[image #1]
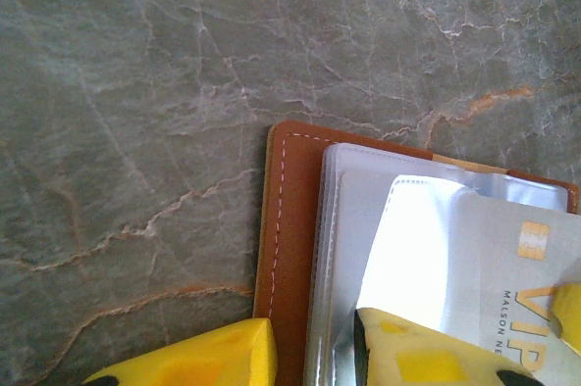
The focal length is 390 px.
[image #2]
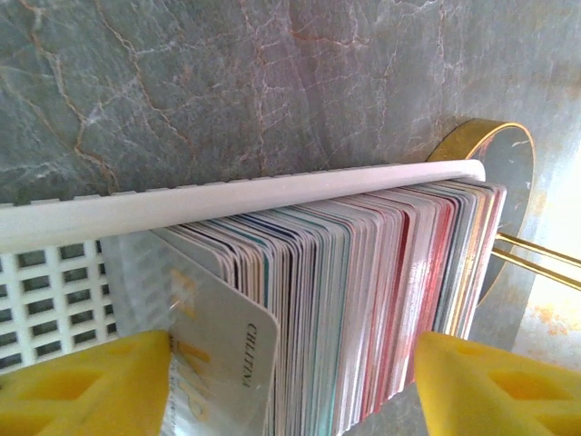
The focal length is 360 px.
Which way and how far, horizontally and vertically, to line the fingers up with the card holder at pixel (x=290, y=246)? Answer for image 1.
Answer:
0.6 cm left, then 1.7 cm up
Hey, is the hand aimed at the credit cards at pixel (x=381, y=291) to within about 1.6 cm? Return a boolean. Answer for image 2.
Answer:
false
